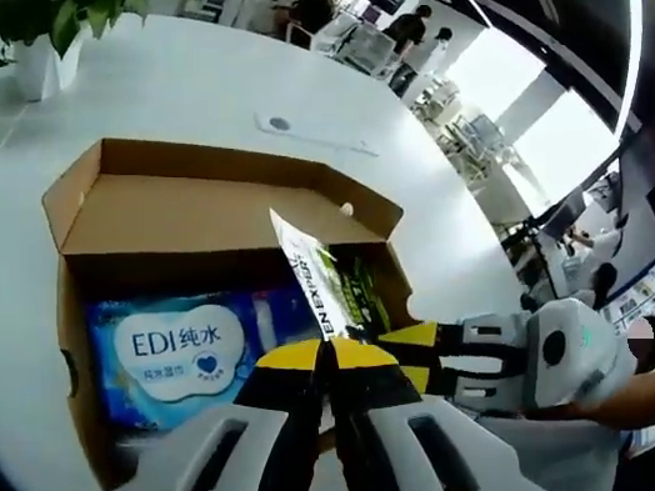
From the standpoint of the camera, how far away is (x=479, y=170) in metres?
3.618

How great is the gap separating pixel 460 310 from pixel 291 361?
43.7 centimetres

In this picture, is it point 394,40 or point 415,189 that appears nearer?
point 415,189

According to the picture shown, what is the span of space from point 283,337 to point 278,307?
1.09 inches

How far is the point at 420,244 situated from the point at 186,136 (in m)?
0.432

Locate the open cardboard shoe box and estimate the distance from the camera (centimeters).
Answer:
(213, 195), 24.9 centimeters

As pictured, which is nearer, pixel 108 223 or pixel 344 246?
pixel 108 223

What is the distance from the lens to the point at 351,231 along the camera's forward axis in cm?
26.9

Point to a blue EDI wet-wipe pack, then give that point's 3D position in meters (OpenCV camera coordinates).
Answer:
[175,350], at (-0.116, 0.084, 0.169)

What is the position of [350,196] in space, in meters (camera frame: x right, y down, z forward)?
(0.029, -0.060, 0.323)

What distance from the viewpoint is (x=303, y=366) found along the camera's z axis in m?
0.085

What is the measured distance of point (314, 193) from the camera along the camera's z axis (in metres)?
0.354

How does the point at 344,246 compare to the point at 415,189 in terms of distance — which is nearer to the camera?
the point at 344,246

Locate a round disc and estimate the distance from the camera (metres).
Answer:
(279,123), 0.442 metres

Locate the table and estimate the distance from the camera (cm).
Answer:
[170, 75], 36.0 cm

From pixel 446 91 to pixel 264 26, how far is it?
329.4 cm

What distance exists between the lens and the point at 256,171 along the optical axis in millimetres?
310

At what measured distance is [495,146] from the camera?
3.370 metres

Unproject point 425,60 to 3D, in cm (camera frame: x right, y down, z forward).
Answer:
(134.9, -247.6, 275.6)

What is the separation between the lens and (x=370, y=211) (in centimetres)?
29.9

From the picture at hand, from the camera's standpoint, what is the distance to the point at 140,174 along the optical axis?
23.1 cm
